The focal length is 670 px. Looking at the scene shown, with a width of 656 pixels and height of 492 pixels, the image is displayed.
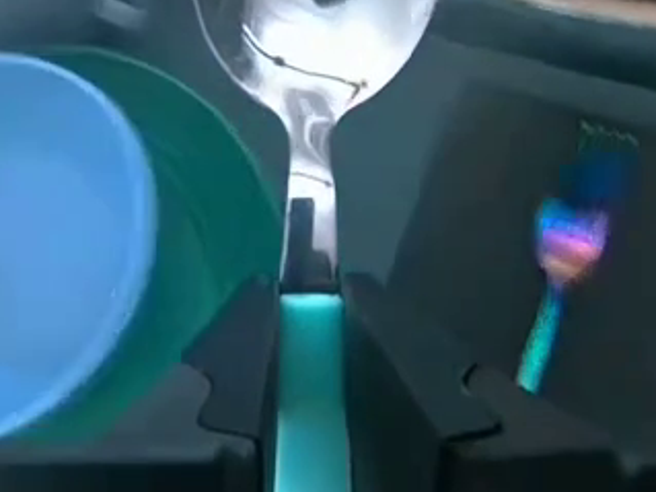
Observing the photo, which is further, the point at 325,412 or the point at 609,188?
the point at 609,188

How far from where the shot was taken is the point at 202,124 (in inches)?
11.69

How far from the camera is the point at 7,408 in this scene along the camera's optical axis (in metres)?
0.253

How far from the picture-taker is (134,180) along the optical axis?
0.797 ft

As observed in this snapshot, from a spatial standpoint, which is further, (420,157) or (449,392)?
(420,157)

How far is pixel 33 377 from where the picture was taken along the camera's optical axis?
264 mm

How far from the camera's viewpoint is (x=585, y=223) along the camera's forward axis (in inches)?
12.26

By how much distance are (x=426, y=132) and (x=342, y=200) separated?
0.182 feet

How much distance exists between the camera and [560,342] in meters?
0.298

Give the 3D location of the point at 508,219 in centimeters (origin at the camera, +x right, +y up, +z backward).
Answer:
(8.2, 1.3, -31.6)

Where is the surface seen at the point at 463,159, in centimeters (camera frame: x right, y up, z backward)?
(6.4, 4.2, -32.6)

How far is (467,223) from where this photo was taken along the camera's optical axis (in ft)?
1.034

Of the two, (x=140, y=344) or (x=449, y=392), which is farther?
(x=140, y=344)

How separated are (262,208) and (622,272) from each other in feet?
0.524

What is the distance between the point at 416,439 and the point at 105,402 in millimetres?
244

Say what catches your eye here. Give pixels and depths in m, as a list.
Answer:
- fork (560, 256): 0.307 m
- napkin (515, 227): 0.314 m

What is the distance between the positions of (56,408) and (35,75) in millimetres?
135

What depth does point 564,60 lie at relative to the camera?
339 millimetres
